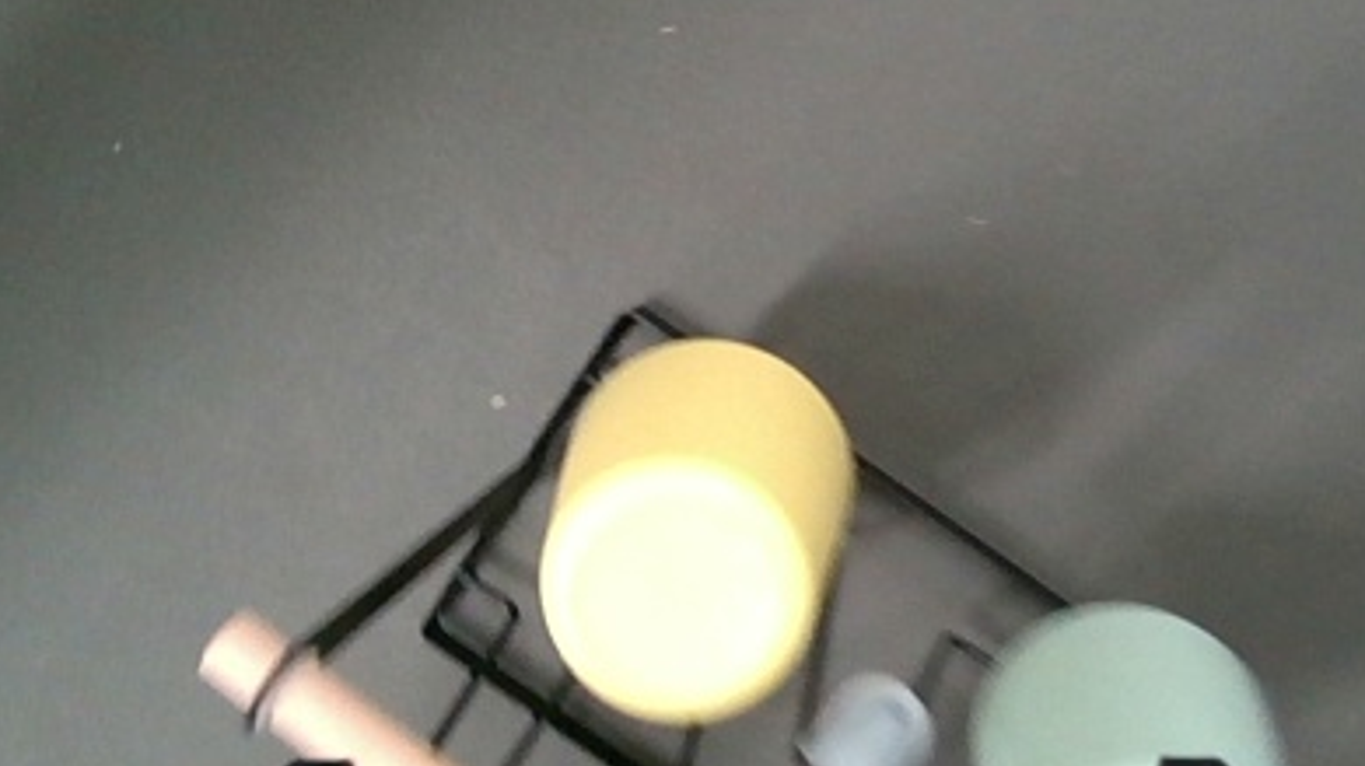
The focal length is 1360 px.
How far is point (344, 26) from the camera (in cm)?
41.8
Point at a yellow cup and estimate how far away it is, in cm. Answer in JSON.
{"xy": [698, 519], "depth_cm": 27.1}
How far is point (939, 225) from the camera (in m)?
0.411
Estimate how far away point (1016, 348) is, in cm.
41.3
